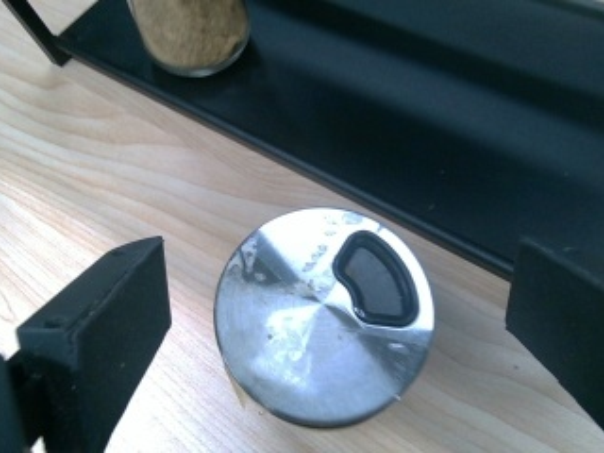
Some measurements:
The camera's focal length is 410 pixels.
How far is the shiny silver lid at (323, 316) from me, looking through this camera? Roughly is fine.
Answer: I'd estimate 10 cm.
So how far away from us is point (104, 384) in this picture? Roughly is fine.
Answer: About 7 cm.
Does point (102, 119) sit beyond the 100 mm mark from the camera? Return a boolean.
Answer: True
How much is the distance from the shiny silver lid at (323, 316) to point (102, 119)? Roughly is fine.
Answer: I get 24 cm.
